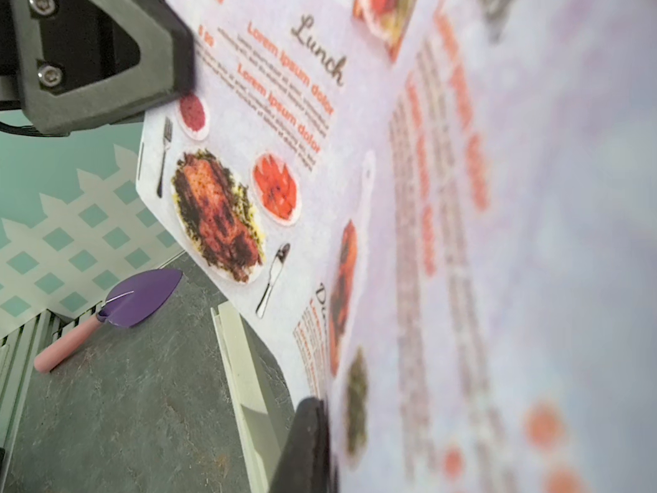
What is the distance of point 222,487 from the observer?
0.386 metres

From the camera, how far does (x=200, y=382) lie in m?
0.468

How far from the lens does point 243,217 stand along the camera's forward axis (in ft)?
0.430

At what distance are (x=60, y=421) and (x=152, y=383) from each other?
5.18 inches

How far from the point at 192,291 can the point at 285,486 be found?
0.525 meters

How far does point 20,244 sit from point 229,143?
0.648 m

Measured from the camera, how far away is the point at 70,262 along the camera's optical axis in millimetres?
655

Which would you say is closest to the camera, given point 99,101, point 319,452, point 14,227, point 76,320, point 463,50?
point 463,50

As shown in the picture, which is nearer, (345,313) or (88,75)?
(345,313)

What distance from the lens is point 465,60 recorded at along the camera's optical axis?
0.184ft

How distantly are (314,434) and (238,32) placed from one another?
0.092 meters

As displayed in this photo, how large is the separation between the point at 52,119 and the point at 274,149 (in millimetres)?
95

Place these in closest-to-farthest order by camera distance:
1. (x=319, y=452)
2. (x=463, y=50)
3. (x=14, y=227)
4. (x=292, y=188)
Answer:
(x=463, y=50), (x=319, y=452), (x=292, y=188), (x=14, y=227)

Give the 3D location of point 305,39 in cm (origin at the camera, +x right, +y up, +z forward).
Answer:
(-0.5, 4.6, 9.5)

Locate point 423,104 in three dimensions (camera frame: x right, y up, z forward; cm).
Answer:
(1.5, 2.2, 6.6)

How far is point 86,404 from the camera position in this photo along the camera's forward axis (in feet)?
1.709

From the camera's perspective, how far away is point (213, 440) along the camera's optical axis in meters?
0.419

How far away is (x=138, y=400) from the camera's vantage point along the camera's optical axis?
19.36 inches

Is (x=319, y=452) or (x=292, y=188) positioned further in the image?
(x=292, y=188)

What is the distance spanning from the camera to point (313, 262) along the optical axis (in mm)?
115

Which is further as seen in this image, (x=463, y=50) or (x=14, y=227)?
(x=14, y=227)

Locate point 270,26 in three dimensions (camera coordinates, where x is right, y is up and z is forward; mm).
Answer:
(-15, 52, 100)

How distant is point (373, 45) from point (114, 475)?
491mm
